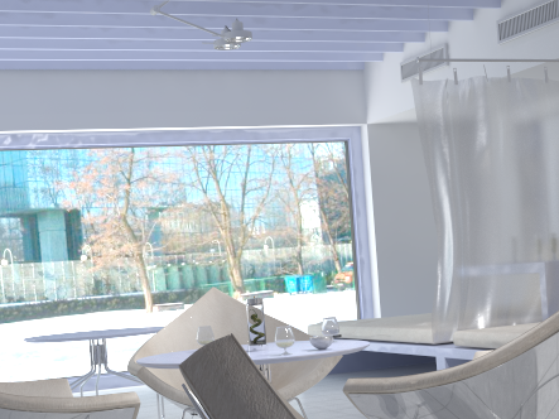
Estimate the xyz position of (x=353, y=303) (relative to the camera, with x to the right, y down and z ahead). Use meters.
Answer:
(0.76, 0.95, 11.30)

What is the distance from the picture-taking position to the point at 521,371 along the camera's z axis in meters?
3.12

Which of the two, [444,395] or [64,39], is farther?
[64,39]

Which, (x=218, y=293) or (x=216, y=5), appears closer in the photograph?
(x=218, y=293)

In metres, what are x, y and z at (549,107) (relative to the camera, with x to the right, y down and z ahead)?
(1.64, -0.61, 6.84)

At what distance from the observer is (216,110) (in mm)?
9047

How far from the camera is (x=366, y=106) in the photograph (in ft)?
31.2

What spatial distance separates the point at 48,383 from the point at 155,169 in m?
6.62

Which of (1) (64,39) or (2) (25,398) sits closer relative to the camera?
(2) (25,398)

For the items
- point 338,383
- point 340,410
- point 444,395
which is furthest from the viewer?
point 338,383

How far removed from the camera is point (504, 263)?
663 cm

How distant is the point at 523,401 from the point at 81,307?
7563 millimetres

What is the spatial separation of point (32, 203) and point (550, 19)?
5175 mm

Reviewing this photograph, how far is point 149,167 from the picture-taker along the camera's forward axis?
10.7 meters

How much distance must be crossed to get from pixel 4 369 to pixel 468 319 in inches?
198

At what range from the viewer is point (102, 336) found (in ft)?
19.9

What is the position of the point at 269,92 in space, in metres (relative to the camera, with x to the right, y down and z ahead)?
(-0.08, -0.94, 9.22)

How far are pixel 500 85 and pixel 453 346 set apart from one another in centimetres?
159

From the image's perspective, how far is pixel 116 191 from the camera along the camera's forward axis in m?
10.5

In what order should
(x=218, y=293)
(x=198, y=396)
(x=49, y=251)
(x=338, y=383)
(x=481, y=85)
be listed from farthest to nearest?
(x=49, y=251) → (x=338, y=383) → (x=481, y=85) → (x=218, y=293) → (x=198, y=396)

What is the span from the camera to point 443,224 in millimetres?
6570

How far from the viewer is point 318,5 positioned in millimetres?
7473

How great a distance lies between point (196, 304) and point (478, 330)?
72.8 inches
